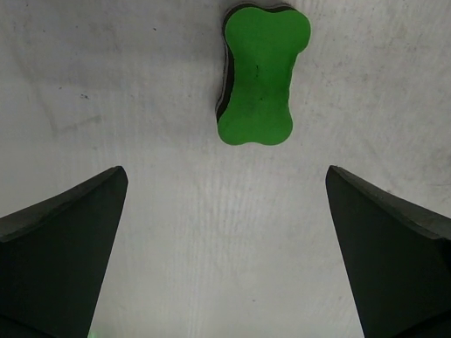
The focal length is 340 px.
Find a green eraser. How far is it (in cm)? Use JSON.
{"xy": [265, 38], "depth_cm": 15.4}
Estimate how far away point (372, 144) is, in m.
0.217
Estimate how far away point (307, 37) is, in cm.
15.6
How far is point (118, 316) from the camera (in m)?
0.292
